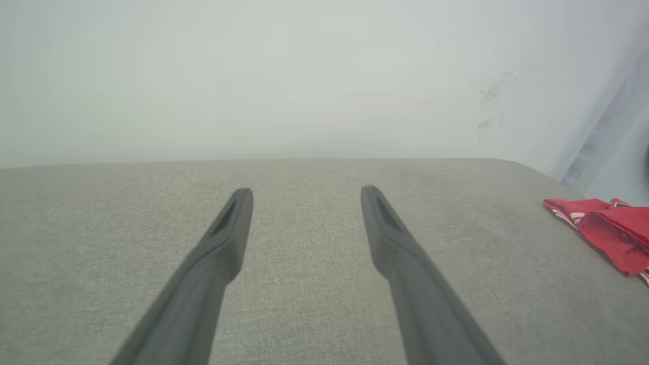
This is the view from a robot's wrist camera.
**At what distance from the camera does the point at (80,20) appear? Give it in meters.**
0.433 meters

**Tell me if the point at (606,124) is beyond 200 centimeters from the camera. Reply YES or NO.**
NO

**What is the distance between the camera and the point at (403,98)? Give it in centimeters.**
68.6 centimeters

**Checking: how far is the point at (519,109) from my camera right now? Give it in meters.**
0.814 meters

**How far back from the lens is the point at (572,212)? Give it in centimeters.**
40.9 centimeters

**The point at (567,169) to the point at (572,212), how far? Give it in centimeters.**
85.1 centimeters

